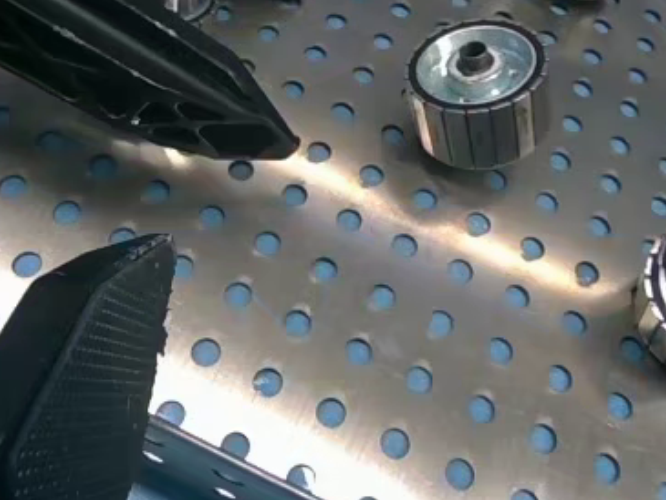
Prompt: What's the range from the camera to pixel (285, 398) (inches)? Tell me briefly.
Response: The camera is separated from pixel (285, 398) by 6.5 in.

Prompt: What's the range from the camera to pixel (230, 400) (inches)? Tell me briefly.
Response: The camera is separated from pixel (230, 400) by 6.4 in.

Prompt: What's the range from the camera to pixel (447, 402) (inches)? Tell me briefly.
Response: The camera is separated from pixel (447, 402) by 6.8 in.

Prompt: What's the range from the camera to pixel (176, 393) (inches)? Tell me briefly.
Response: The camera is separated from pixel (176, 393) by 6.4 in.

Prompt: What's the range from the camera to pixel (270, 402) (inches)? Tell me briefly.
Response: The camera is separated from pixel (270, 402) by 6.5 in.

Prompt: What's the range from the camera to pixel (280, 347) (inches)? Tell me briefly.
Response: The camera is separated from pixel (280, 347) by 6.7 in.

